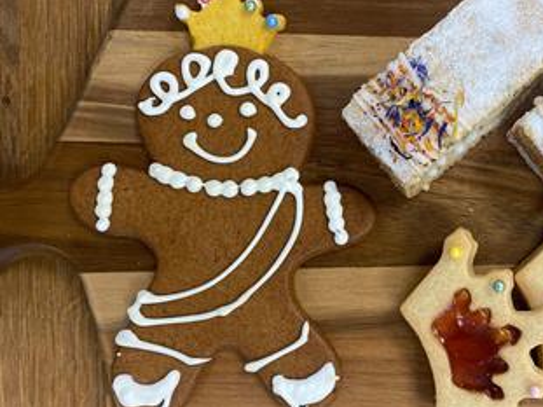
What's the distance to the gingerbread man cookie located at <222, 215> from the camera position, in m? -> Maybe 0.558 m.
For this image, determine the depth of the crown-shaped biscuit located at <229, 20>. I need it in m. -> Approximately 0.565 m.
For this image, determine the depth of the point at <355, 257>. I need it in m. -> Estimated at 0.563 m.
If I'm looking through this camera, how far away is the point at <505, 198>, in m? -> That's 0.565 m.
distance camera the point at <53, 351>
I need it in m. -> It's 0.580 m away.
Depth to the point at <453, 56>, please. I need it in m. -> I'd say 0.532 m.
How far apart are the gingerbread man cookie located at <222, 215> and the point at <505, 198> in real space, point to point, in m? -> It's about 0.126 m.
